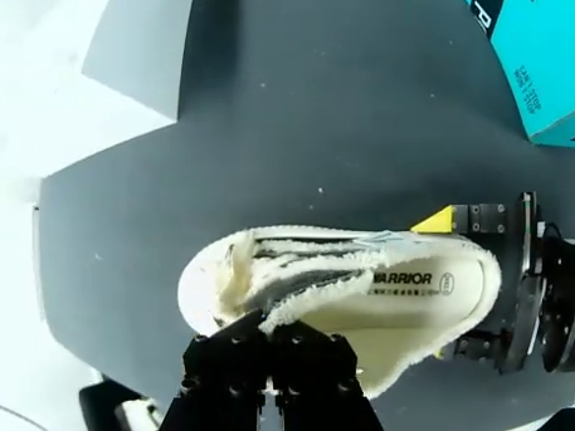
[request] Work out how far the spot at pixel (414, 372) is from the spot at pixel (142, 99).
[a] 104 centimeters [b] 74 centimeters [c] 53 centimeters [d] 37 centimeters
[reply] d
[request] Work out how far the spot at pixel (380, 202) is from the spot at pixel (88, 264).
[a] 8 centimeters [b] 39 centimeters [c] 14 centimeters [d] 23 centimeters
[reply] b
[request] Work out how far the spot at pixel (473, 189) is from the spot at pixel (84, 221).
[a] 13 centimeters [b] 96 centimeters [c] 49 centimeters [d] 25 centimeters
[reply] c
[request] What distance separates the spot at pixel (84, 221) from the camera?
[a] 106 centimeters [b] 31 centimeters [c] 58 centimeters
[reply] b
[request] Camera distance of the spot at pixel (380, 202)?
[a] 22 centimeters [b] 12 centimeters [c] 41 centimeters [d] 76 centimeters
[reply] a
